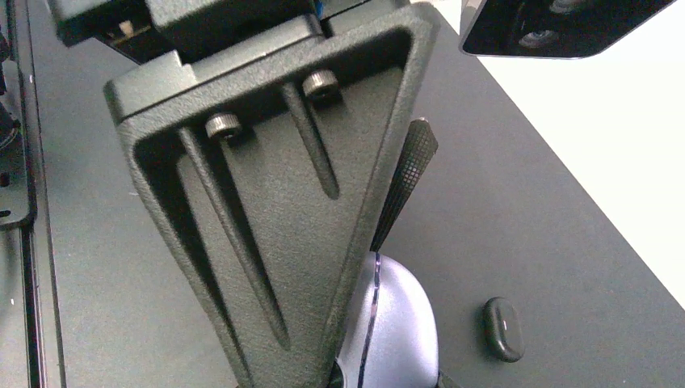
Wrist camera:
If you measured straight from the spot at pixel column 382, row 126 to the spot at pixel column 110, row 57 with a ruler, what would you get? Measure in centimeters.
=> 47.6
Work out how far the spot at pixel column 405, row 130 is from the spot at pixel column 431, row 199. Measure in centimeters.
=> 40.4
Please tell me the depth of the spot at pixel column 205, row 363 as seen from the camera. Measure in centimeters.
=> 28.7
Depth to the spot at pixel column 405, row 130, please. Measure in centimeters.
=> 7.1
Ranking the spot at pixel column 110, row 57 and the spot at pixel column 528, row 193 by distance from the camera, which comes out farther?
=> spot at pixel column 528, row 193
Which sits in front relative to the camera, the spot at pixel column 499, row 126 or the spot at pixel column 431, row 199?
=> spot at pixel column 431, row 199
